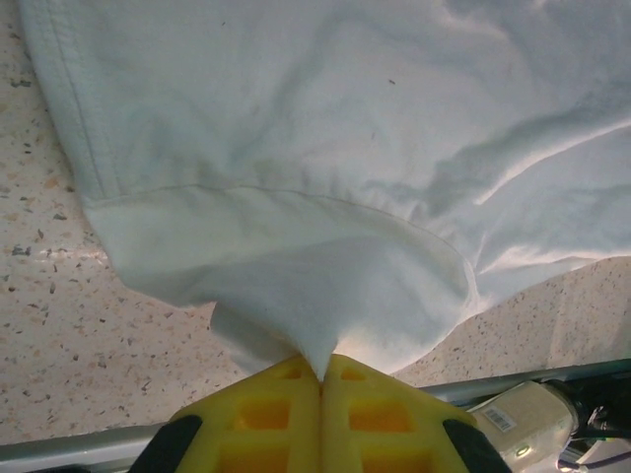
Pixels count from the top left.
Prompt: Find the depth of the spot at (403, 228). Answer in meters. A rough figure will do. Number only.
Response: 0.19

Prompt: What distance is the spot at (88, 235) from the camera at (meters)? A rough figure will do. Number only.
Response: 0.14

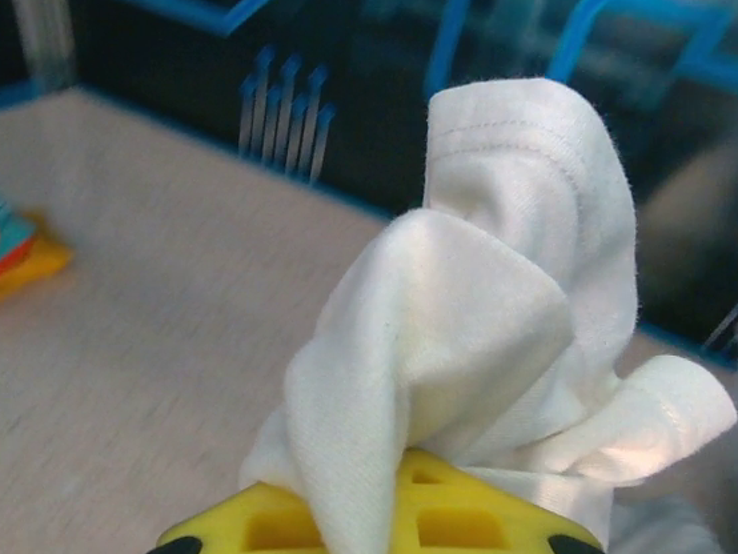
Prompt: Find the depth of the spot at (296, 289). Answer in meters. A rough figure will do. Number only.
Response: 0.50

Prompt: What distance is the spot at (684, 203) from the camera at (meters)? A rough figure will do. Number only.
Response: 0.52

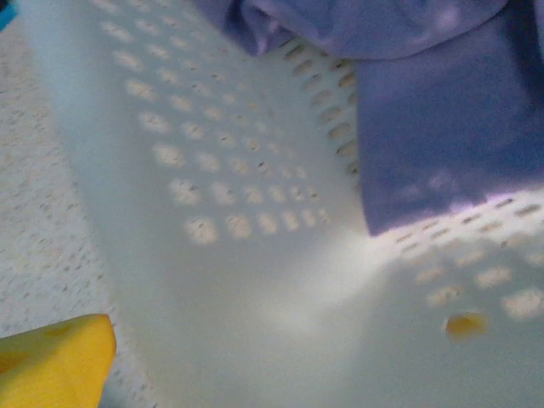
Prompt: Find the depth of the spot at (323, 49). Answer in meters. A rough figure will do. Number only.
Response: 0.15

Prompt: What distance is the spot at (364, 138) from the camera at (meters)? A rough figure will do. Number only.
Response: 0.13

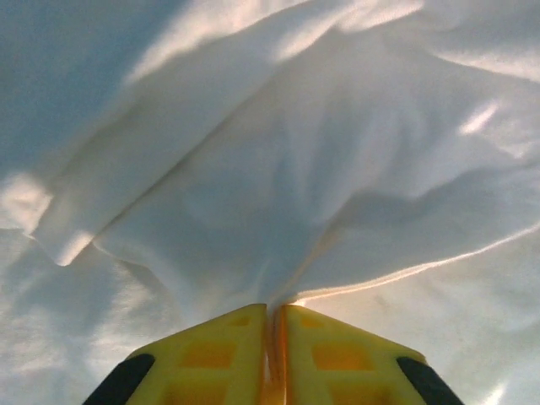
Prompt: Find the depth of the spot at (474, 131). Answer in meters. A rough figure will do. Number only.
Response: 0.11

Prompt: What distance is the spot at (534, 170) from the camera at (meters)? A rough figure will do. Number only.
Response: 0.11

